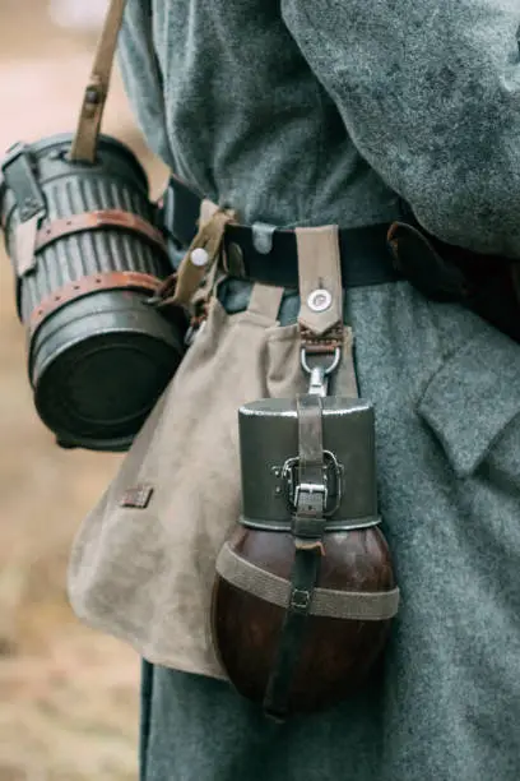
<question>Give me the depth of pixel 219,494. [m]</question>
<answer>approximately 1.45 m</answer>
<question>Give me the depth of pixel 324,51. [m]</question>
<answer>approximately 1.38 m</answer>
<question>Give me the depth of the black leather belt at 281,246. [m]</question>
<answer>approximately 1.49 m</answer>
